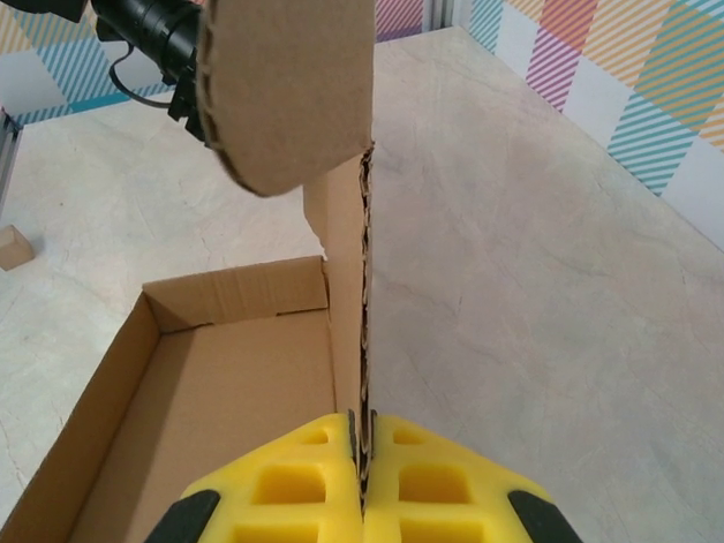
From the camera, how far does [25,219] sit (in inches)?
20.58

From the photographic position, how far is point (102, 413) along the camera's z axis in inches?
12.40

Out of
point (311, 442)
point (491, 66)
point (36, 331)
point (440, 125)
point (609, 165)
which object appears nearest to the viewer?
point (311, 442)

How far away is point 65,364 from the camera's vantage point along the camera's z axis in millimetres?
396

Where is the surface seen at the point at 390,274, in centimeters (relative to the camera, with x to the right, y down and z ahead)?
(2.7, 0.3, 44.0)

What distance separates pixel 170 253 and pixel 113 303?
0.07 meters

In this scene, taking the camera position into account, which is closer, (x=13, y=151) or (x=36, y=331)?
(x=36, y=331)

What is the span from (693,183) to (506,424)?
307 mm

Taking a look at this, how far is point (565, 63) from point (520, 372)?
40.4 cm

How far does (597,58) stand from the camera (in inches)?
19.89

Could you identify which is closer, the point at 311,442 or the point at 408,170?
the point at 311,442

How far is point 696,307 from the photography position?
1.294 ft

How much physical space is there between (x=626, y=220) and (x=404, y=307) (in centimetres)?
25.2

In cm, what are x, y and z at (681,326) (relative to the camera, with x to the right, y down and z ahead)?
(27.2, 4.7, 38.4)

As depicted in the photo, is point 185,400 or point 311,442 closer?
point 311,442

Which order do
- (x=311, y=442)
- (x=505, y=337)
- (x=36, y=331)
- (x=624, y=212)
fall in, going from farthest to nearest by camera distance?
(x=624, y=212)
(x=36, y=331)
(x=505, y=337)
(x=311, y=442)

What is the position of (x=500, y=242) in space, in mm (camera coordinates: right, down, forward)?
(139, -29, 456)

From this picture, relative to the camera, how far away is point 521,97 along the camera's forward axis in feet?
2.02

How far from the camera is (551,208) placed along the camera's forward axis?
48.1 cm

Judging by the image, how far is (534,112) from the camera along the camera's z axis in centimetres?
59.2

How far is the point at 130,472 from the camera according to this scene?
0.30 meters

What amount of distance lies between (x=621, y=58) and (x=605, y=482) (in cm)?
41.8

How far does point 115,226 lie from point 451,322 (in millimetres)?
384
